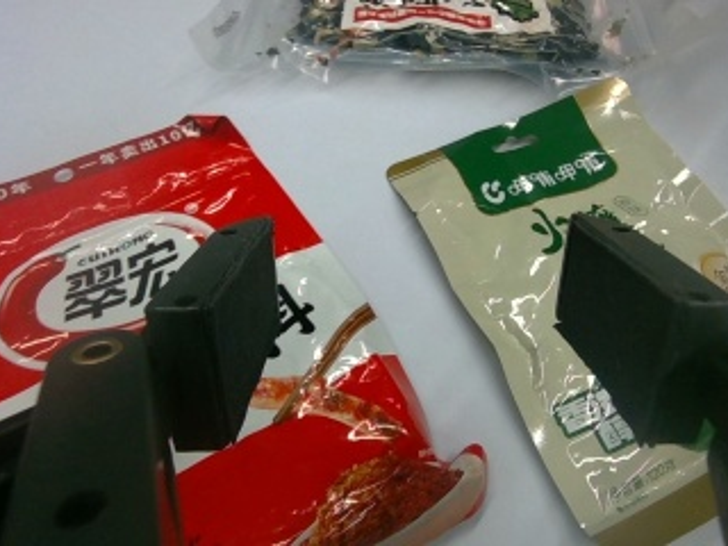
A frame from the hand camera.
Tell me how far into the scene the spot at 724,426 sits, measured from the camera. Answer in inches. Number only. 2.7
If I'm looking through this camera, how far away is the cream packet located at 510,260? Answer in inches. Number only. 8.0
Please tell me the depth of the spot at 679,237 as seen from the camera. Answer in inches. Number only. 8.0
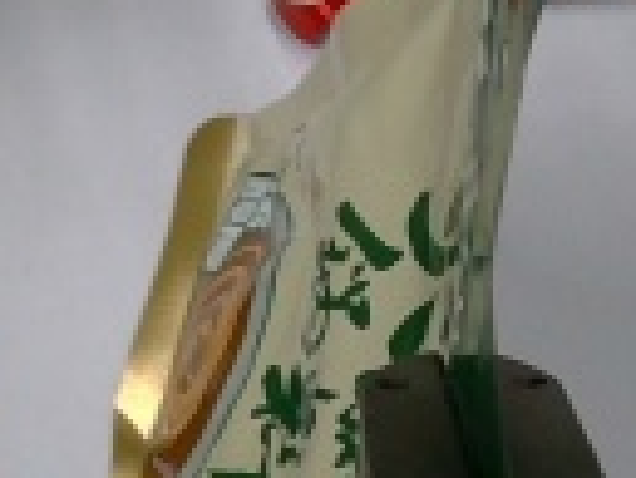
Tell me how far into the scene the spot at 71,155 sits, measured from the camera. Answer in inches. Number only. 9.9
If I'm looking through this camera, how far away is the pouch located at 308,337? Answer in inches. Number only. 6.3
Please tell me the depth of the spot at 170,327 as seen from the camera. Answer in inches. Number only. 8.6
